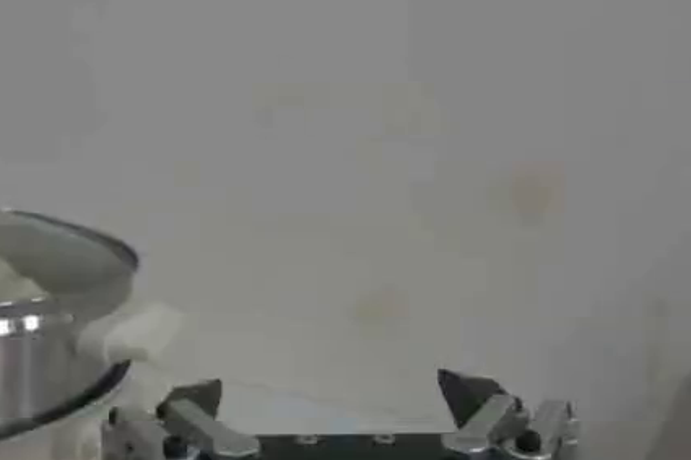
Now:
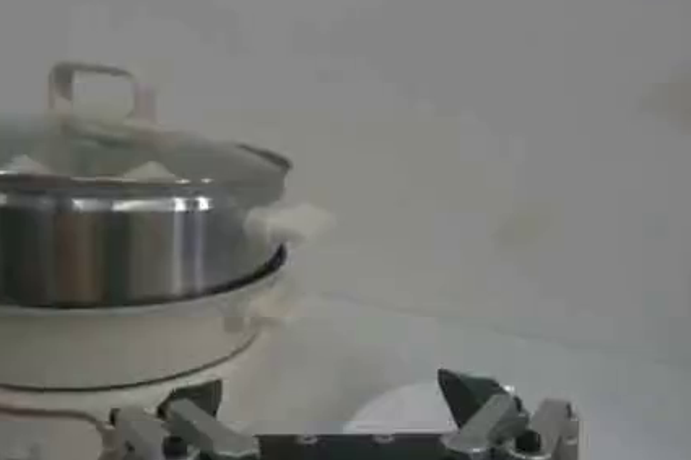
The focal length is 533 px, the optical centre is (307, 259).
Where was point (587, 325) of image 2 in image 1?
[436, 398]
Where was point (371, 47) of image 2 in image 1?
[233, 124]
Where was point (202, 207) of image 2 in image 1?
[30, 328]
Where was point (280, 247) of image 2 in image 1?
[126, 355]
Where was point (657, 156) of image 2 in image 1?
[492, 244]
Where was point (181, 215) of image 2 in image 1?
[3, 340]
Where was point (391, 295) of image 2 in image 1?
[250, 372]
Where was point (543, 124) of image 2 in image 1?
[395, 209]
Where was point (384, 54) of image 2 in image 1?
[246, 132]
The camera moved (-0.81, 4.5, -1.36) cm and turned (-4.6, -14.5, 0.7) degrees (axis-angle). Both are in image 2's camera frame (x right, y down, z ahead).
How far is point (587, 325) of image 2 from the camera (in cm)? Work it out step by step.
Same point in image 1: (436, 398)
Lens distortion: small
With the camera's turn undone = (436, 398) rotated by (4.6, 14.5, -0.7) degrees = (589, 362)
Shift in y = 362 - 325 = 37 px
Pixels from centre = 362 - 259 = 103 px
Depth = (focal length × move down - pixels from centre × move ahead) / shift = (533 × 4.5 - 103 × (-1.36)) / 37 = (2398.5 - (-140.08)) / 37 = 2538.58 / 37 = 68.6 cm
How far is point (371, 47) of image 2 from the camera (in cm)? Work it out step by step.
Same point in image 1: (233, 124)
Lens distortion: small
With the camera's turn undone = (233, 124) rotated by (4.6, 14.5, -0.7) degrees = (367, 78)
Shift in y = 78 - 47 = 31 px
Pixels from centre = 78 - 259 = -181 px
Depth = (focal length × move down - pixels from centre × move ahead) / shift = (533 × 4.5 - (-181) × (-1.36)) / 31 = (2398.5 - 246.16) / 31 = 2152.34 / 31 = 69.4 cm
